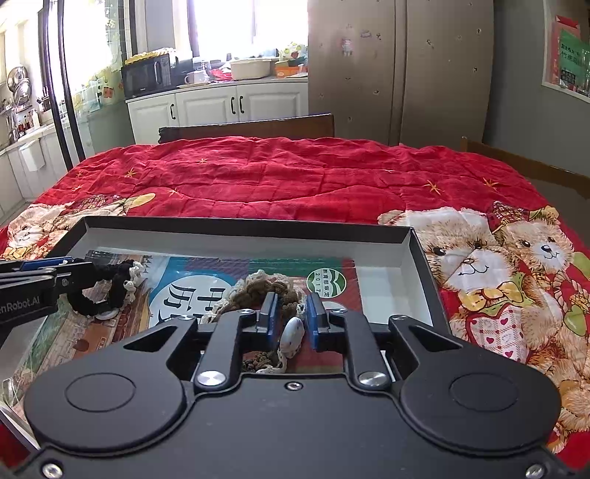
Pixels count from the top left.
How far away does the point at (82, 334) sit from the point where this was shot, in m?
Approximately 0.155 m.

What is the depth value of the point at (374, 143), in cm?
I'd say 44.9 cm.

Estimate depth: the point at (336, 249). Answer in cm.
Estimated at 21.5 cm.

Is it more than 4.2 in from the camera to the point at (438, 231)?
yes

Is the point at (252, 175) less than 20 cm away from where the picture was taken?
no

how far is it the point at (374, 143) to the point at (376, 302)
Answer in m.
Roughly 0.346 m in a straight line.

